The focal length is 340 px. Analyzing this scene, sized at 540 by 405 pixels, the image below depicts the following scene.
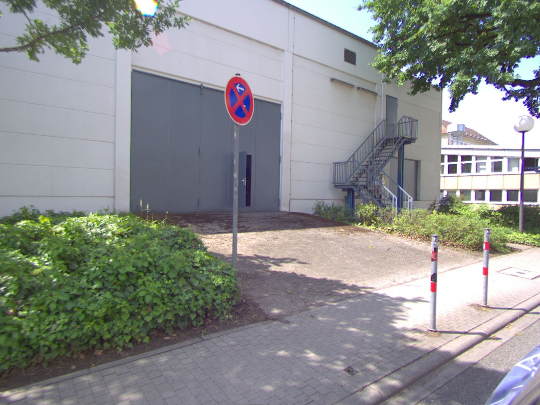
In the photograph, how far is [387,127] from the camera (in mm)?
17228

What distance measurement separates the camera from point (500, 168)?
115 feet

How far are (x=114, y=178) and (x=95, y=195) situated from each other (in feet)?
2.29

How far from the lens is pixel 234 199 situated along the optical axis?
12015mm

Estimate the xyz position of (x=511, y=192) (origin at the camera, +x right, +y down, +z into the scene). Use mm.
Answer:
(25168, -1006, 35870)

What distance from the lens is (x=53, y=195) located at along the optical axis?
8.56 metres

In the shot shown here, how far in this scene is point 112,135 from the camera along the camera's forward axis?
9426mm

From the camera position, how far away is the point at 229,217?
1008cm

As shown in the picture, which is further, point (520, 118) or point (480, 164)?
point (480, 164)

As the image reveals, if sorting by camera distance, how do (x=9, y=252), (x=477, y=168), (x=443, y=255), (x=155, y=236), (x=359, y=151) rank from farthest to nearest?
(x=477, y=168), (x=359, y=151), (x=443, y=255), (x=155, y=236), (x=9, y=252)

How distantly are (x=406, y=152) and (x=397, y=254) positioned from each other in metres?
12.6

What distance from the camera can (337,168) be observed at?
15.3 meters

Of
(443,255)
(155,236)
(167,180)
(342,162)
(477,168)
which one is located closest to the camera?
(155,236)

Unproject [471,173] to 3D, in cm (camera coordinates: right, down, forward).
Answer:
(1859, -257, 3165)

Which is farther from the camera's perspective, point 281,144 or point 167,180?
point 281,144

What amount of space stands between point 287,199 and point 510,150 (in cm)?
2567

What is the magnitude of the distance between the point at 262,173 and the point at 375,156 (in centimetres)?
640

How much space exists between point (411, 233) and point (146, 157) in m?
8.13

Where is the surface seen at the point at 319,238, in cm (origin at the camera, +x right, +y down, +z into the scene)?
(119, 85, 824)

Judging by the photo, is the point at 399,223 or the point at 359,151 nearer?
the point at 399,223

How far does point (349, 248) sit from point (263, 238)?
1.91m

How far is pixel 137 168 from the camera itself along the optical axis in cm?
992

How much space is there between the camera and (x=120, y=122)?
9.46m
